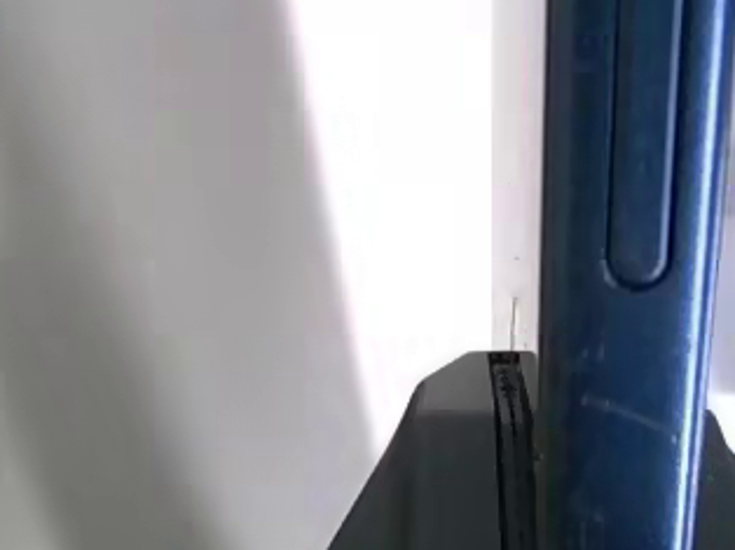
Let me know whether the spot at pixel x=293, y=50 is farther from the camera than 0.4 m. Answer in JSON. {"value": false}
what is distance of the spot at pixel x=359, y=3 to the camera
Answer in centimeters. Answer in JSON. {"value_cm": 17.8}
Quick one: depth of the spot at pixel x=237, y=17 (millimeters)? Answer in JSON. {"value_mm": 151}
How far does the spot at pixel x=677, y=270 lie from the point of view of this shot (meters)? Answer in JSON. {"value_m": 0.056}
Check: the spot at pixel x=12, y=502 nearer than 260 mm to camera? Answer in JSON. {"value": true}
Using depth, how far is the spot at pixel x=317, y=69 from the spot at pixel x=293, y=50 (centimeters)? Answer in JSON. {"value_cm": 0.7}
